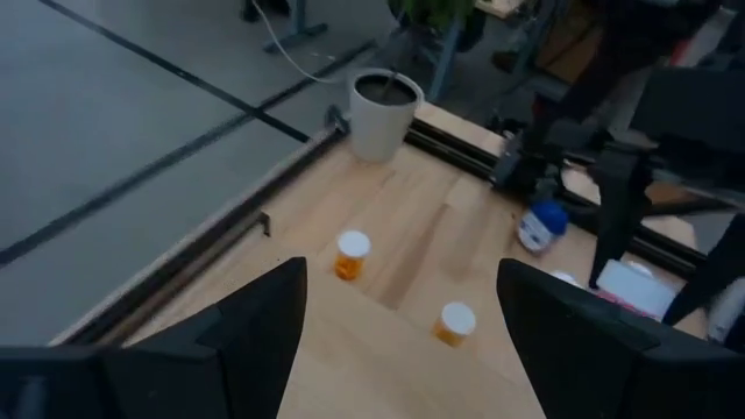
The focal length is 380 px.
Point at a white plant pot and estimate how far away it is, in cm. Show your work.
Location: (381, 121)
Edge pixels: (350, 115), (413, 115)
Span in the image = 413 - 350 = 63 px
True span ≈ 11.6 cm
Distance from the camera = focal length · true span / span in the image = 380 · 11.6 / 63 = 70.0 cm
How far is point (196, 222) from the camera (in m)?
1.582
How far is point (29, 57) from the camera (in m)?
2.147
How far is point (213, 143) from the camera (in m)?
1.952
